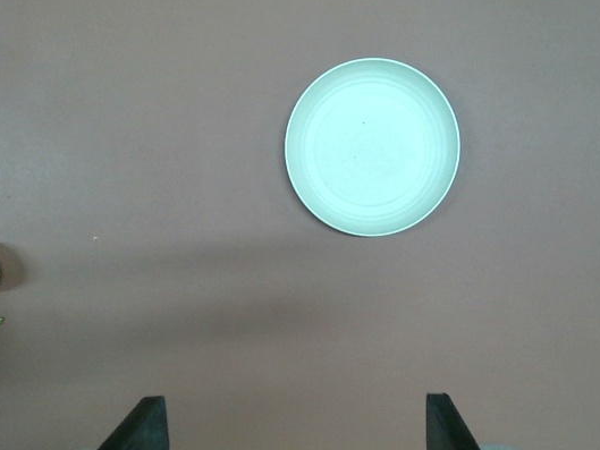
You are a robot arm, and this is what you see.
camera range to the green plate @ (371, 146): 58 centimeters.
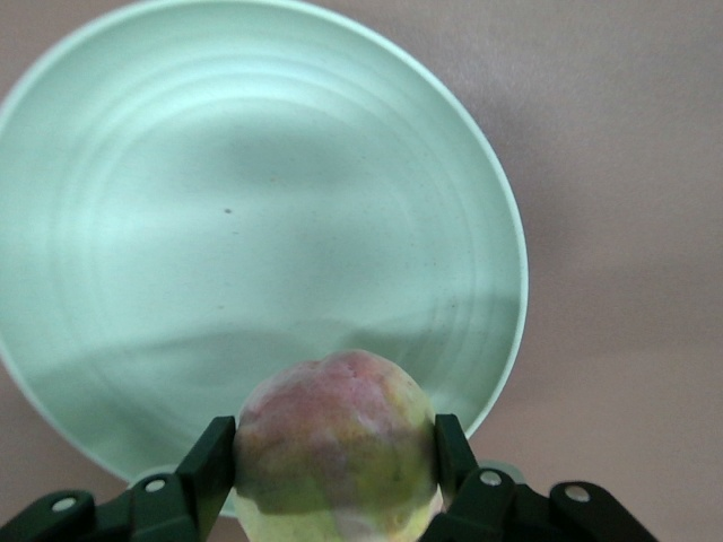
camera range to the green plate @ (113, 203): 19 centimeters.
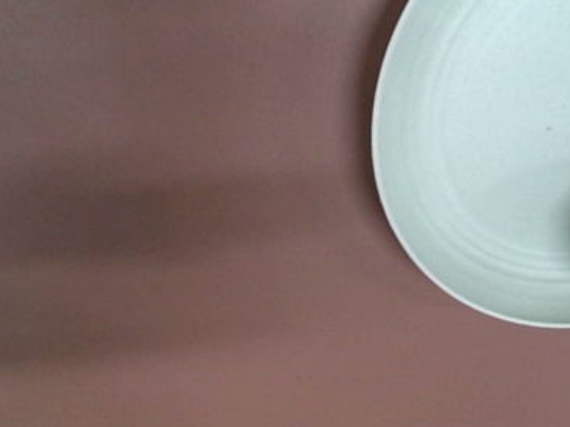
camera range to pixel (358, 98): 29 centimeters.
